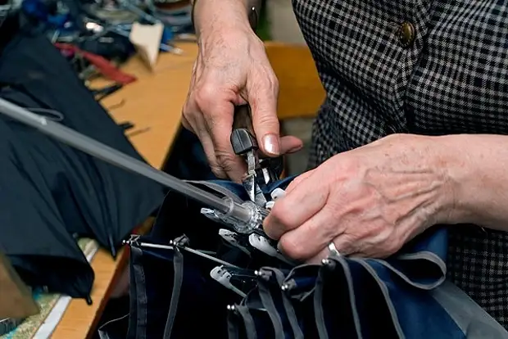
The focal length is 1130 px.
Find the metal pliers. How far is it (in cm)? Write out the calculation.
Location: (252, 158)
Opposite edges: (237, 106), (265, 204)
Size in pixels = √((265 - 237)² + (204 - 106)²) = 102 px
Actual size ≈ 6.5 cm
Depth = focal length · actual size / size in pixels = 1130 · 6.5 / 102 = 72.0 cm
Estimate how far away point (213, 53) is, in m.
0.784
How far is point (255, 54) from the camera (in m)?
0.780
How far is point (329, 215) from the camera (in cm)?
64.1
